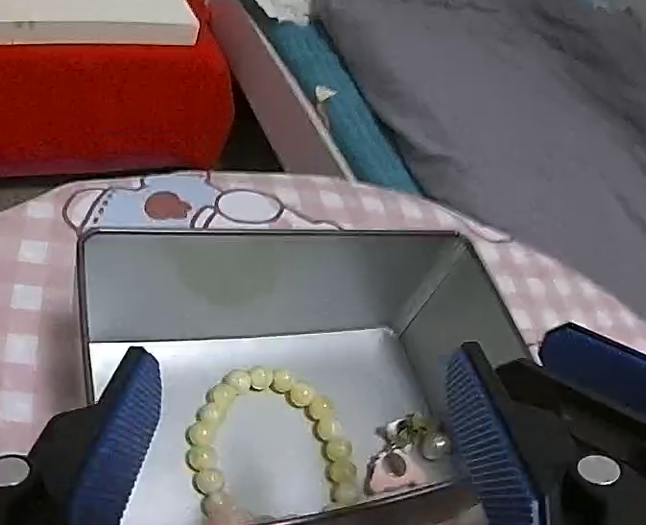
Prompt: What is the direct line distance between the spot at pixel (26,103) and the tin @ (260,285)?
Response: roughly 91.8 cm

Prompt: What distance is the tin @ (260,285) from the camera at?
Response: roughly 21.0 cm

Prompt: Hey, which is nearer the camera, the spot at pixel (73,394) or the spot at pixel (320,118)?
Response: the spot at pixel (73,394)

